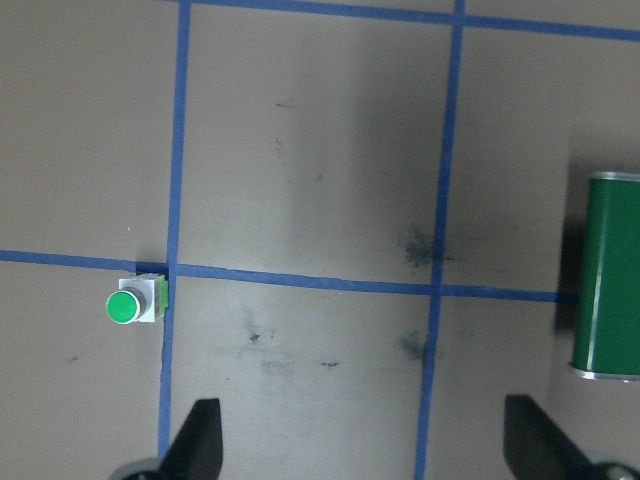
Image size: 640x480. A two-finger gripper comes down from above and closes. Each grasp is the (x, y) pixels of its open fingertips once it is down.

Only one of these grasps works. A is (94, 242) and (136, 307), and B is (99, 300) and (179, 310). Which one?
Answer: B

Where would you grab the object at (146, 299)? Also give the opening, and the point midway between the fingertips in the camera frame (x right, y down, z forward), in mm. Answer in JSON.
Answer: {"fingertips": [[120, 266], [158, 333]], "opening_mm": 64, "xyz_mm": [-157, 53, 389]}

